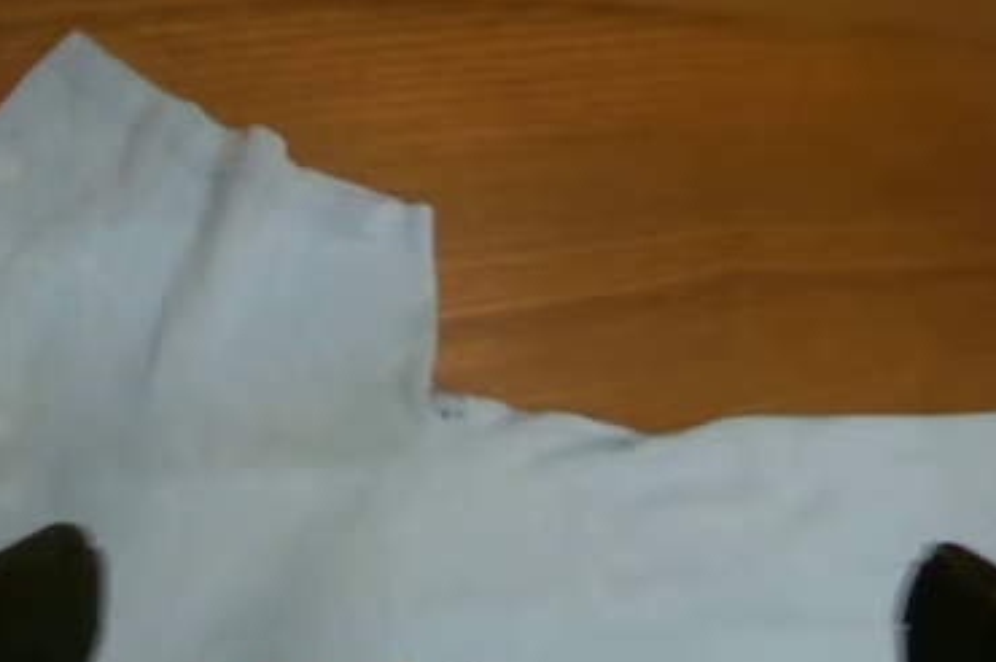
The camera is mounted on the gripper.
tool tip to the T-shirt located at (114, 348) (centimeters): 25.2
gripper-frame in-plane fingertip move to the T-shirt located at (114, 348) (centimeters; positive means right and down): -13.9, 8.8
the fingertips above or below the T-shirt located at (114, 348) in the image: below
